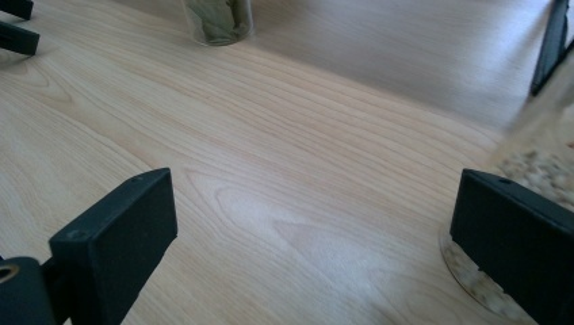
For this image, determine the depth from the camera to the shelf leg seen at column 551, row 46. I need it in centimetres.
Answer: 25.4
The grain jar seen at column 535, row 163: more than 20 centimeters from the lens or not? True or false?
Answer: False
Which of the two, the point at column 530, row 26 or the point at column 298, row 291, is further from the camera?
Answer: point at column 530, row 26
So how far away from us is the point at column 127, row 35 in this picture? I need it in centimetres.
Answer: 31.1
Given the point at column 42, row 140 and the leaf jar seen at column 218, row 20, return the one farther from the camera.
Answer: leaf jar seen at column 218, row 20
